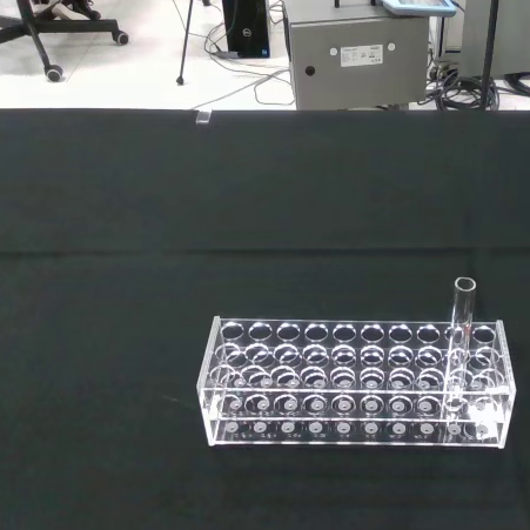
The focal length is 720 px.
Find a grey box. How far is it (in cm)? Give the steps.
Location: (355, 53)
Endpoints: (290, 54), (427, 54)
Span in pixels = 427 − 290 = 137 px
Physical span ≈ 40.4 cm
Depth = focal length × physical span ÷ span in pixels = 720 × 40.4 ÷ 137 = 212.3 cm
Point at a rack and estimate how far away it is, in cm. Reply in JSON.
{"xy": [355, 384], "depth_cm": 60.0}
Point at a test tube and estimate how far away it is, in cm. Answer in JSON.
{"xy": [462, 322], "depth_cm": 56.1}
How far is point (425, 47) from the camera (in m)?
2.132
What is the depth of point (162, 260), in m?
0.786
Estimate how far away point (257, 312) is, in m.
0.726
